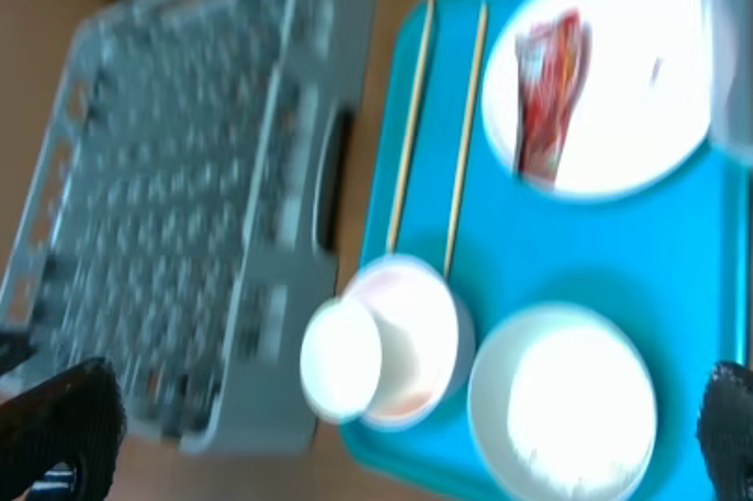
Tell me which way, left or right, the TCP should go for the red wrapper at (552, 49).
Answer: Going by the photo, right.
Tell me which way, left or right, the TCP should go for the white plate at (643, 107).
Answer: Going by the photo, right.
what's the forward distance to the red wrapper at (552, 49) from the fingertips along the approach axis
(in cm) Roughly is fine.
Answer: About 40 centimeters.
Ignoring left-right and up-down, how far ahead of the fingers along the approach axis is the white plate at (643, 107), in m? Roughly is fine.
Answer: It's 0.34 meters.
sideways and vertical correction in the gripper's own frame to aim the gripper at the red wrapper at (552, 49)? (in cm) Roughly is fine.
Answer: Aligning the claw with the red wrapper at (552, 49) in the end effector's frame takes 11 centimeters to the right and 4 centimeters down.
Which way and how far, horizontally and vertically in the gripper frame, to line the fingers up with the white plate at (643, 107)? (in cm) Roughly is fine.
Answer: Move 16 centimeters to the right and 6 centimeters down.
